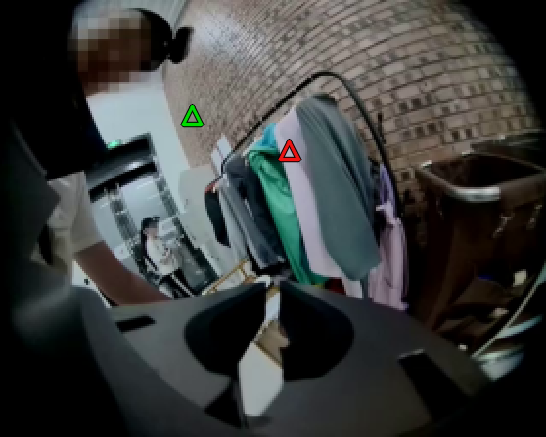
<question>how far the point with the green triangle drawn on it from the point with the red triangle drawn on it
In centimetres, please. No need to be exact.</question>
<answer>Approximately 204 cm.</answer>
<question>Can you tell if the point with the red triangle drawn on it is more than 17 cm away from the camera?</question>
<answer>Yes.</answer>
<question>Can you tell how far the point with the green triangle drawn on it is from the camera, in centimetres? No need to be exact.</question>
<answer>Approximately 139 cm.</answer>
